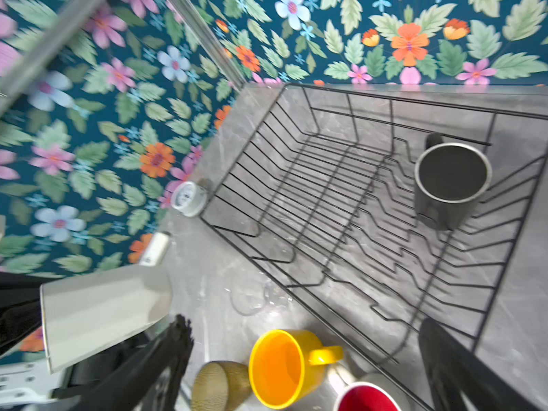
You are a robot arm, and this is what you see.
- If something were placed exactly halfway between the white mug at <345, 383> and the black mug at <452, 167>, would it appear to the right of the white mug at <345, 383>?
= yes
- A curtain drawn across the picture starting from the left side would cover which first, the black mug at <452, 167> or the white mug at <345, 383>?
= the white mug
